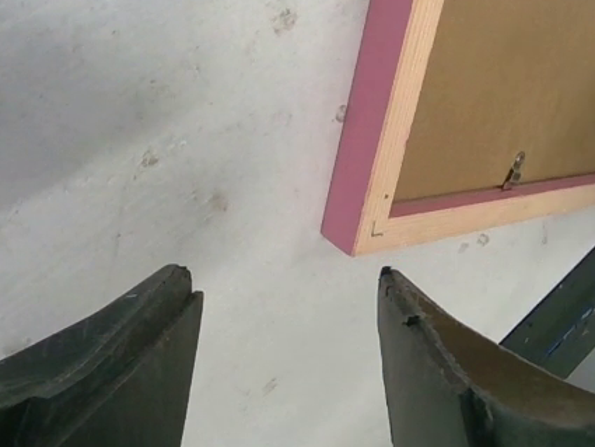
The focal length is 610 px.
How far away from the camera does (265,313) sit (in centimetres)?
25.2

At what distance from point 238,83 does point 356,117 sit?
0.171 feet

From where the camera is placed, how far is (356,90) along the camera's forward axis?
0.23 m

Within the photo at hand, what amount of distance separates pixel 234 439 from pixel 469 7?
0.21 meters

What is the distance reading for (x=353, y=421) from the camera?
1.100 ft

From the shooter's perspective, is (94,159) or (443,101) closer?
(94,159)

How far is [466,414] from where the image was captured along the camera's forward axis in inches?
2.57

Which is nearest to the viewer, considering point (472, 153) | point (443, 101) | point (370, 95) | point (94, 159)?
point (94, 159)

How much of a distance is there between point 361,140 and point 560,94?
13.7cm

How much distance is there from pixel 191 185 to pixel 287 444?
0.541 ft

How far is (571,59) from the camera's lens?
29.4 centimetres

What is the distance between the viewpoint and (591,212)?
1.326 feet

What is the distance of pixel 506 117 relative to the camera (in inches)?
11.07

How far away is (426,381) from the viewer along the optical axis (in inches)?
3.39

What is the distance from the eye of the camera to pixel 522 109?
0.29m

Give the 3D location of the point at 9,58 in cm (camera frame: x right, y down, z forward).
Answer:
(-7.2, -4.2, 15.1)

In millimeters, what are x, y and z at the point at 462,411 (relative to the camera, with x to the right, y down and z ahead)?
(18, 21, 67)

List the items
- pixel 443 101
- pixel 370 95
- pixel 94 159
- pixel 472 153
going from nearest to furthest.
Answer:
pixel 94 159 → pixel 370 95 → pixel 443 101 → pixel 472 153

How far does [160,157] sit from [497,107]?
161mm

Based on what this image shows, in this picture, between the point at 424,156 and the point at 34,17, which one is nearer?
the point at 34,17

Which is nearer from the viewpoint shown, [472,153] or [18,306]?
[18,306]

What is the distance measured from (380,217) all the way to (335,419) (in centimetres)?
13.7

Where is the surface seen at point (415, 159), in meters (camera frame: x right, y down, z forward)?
(0.049, -0.027, 0.250)
